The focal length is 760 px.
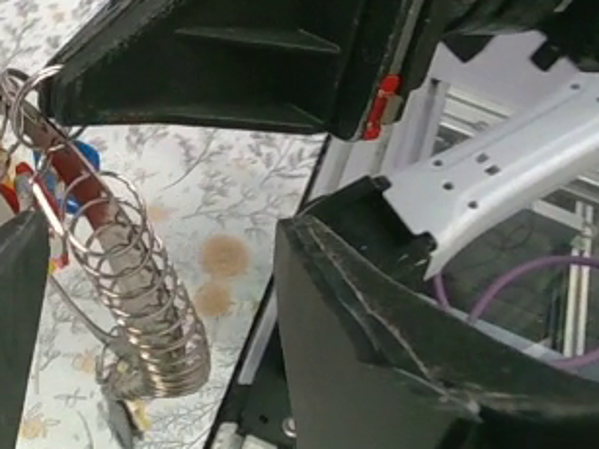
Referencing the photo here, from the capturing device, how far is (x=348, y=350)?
0.097 m

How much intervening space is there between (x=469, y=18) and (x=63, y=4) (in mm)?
574

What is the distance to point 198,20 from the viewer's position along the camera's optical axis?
187 mm

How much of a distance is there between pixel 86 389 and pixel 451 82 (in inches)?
18.80

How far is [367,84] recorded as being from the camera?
0.211 meters

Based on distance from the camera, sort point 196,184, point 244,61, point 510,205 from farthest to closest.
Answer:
point 196,184 > point 510,205 > point 244,61

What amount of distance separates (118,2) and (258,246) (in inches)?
17.61

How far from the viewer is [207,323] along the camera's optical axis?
1.874 ft

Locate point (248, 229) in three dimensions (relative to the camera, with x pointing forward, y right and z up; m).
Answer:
(0.628, -0.043, -0.004)

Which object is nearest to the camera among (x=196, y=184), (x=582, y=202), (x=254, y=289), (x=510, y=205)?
(x=510, y=205)

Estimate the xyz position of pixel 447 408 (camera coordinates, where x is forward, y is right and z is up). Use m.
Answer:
(0.065, 0.011, -0.014)

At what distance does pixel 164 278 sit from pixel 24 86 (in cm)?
5.8

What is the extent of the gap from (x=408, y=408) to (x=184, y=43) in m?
0.135

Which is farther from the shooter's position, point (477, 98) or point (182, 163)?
point (477, 98)

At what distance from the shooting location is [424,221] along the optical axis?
47.7 centimetres

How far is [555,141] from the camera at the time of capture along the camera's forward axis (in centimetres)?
50.0

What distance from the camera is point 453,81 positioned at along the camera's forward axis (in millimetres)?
790

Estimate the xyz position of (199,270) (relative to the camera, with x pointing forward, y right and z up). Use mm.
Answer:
(594, -78, -35)

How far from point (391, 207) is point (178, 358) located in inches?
11.89

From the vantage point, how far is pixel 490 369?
81 millimetres

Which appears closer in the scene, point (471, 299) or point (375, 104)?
point (375, 104)

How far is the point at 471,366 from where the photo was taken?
3.25 inches

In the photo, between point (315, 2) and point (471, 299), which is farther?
point (471, 299)
